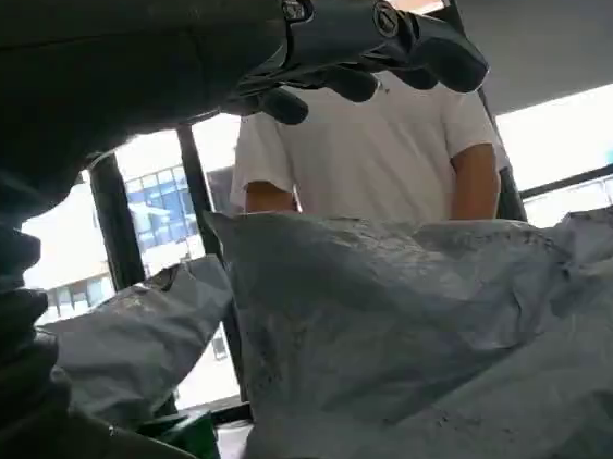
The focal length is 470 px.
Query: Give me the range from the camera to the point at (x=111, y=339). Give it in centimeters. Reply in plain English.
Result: From the viewpoint of this photo, the point at (x=111, y=339) is 23.5 cm away.
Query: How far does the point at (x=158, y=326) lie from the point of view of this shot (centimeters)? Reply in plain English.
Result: The point at (x=158, y=326) has a depth from the camera of 24.4 cm.
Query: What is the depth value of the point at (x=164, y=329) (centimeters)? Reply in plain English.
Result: The distance between the lens and the point at (x=164, y=329) is 24.4 cm.
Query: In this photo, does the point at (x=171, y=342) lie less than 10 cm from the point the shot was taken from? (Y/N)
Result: N.
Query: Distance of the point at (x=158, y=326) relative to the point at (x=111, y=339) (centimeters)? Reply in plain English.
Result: The point at (x=111, y=339) and the point at (x=158, y=326) are 2.1 cm apart.
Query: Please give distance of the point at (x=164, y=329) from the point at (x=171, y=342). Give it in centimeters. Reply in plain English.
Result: As the crow flies, the point at (x=164, y=329) to the point at (x=171, y=342) is 0.7 cm.
